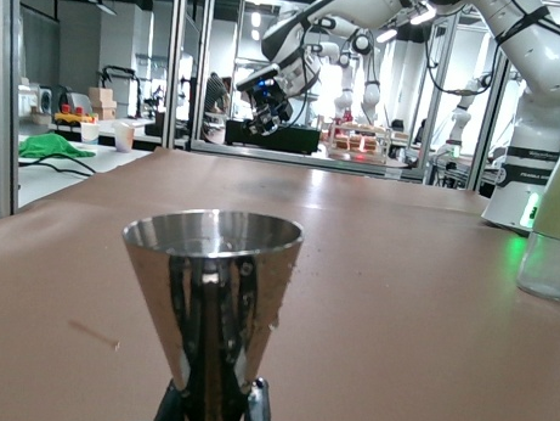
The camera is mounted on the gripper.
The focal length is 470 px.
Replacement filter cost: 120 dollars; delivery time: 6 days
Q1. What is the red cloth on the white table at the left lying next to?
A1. The cloth is green, not red; it's near some paper cups

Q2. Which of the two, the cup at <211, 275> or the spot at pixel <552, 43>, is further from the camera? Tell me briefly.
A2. The spot at pixel <552, 43> is further.

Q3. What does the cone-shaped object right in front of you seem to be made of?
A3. Shiny metal

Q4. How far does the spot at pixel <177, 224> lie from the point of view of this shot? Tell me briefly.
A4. Approximately 13.0 centimetres.

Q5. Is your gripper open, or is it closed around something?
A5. Closed around something

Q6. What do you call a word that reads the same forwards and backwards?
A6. A word that reads the same in both directions is called a palindrome.

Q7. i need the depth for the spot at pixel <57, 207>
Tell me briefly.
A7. Looks like 75.2 centimetres.

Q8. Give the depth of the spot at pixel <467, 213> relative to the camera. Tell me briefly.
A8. Its depth is about 130.0 centimetres.

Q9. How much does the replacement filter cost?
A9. 120 dollars

